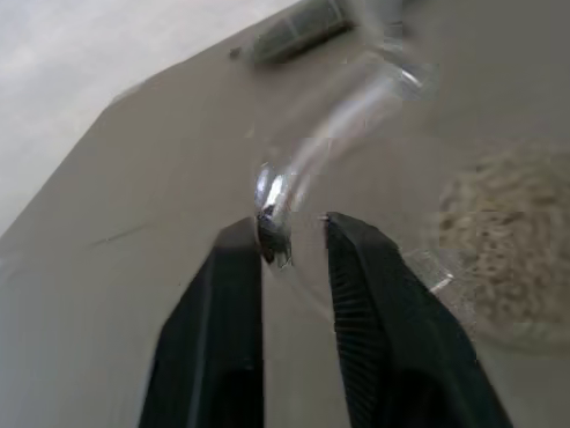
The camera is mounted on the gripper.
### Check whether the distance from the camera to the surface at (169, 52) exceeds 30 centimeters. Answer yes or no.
Yes.

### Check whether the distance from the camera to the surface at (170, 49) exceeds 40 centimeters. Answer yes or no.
Yes.

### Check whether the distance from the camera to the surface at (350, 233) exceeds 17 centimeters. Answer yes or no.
No.

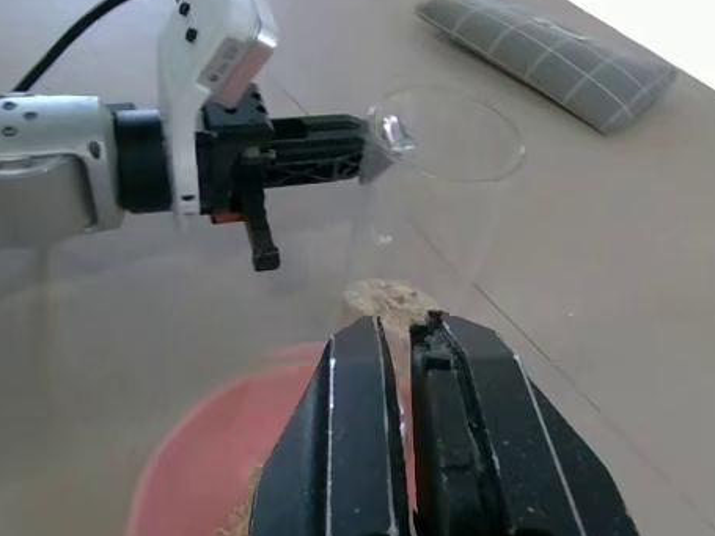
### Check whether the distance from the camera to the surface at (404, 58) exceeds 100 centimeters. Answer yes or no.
No.

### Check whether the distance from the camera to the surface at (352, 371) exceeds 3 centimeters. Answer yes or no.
Yes.

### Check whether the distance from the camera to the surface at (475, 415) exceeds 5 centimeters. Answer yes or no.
Yes.

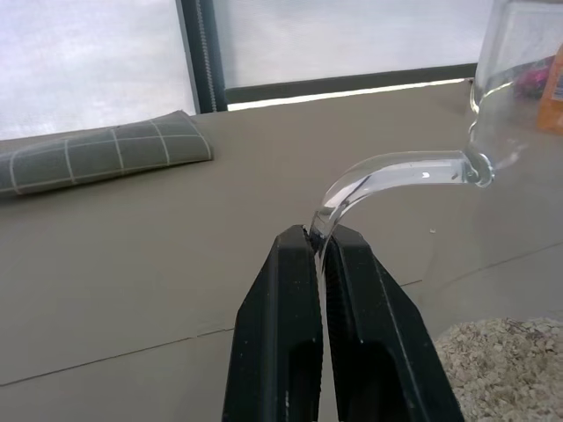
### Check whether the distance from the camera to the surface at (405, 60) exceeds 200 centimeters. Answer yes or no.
No.

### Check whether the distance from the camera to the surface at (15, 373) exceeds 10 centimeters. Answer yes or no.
Yes.

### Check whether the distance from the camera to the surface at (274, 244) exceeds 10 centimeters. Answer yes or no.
No.

